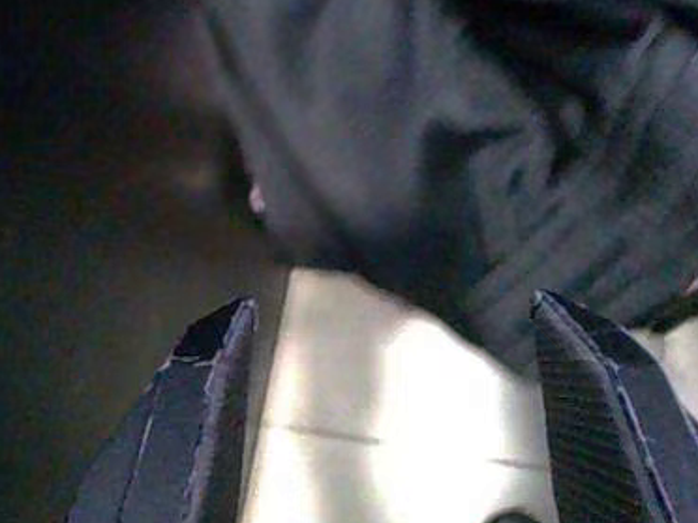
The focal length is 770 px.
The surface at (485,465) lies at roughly 26.6 inches from the camera.
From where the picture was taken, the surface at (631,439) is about 3.2 inches away.
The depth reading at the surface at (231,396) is 3.6 inches.
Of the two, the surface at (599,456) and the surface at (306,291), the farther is the surface at (306,291).
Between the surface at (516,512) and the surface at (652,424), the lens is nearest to the surface at (652,424).
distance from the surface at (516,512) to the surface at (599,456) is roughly 23.9 inches
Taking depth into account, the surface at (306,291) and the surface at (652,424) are 25.0 inches apart.
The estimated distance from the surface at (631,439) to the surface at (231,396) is 1.7 inches.
